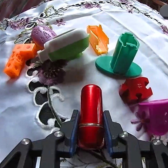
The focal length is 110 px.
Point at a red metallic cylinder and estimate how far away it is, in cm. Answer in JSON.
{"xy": [91, 116], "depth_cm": 10.5}
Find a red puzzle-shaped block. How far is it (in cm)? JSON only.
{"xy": [135, 90], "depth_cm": 13.5}
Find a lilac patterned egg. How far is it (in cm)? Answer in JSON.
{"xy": [43, 35], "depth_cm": 16.6}
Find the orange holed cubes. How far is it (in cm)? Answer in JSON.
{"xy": [17, 61], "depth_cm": 14.3}
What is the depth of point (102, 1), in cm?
33.4
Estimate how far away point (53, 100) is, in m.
0.133
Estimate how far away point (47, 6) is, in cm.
26.8
